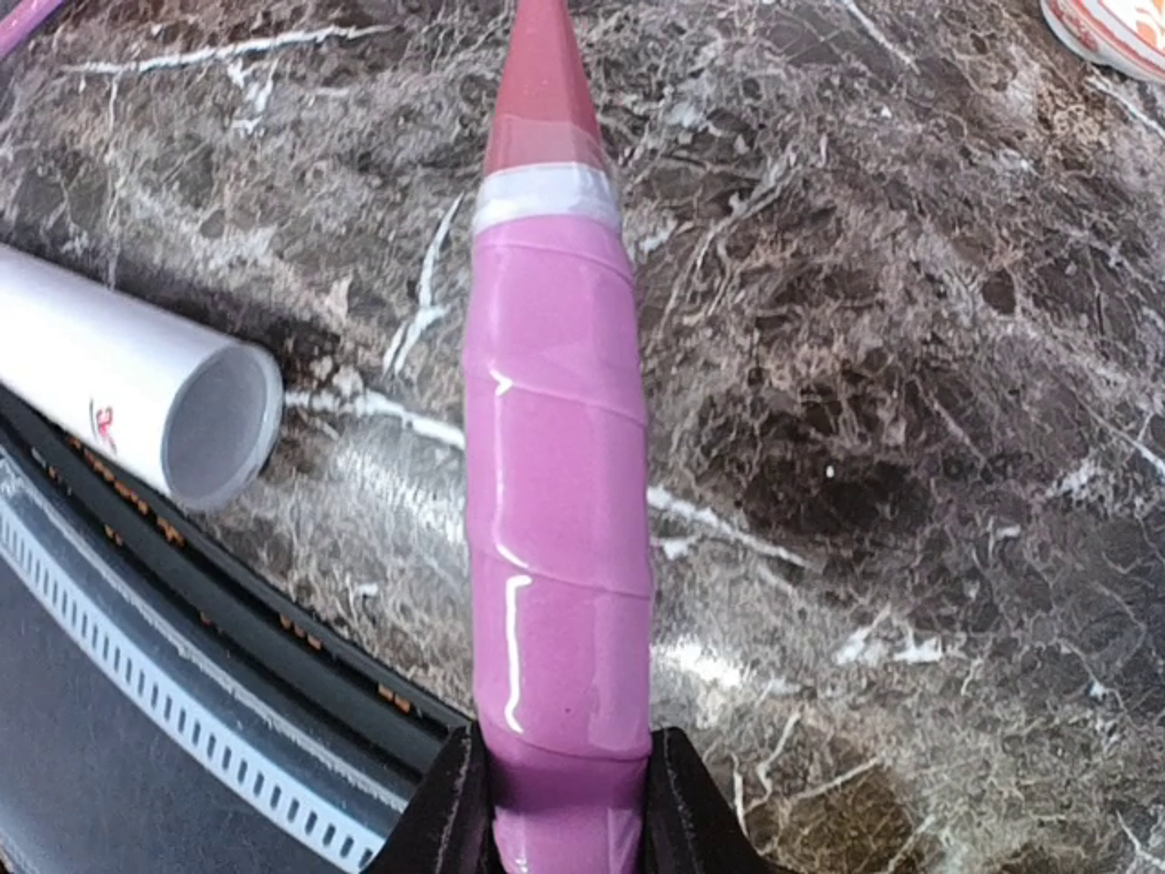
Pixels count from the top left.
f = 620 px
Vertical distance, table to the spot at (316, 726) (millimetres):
0
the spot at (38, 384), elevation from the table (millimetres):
62
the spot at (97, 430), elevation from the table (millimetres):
63
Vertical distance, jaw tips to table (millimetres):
126
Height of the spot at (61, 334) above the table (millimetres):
62
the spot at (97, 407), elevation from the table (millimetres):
65
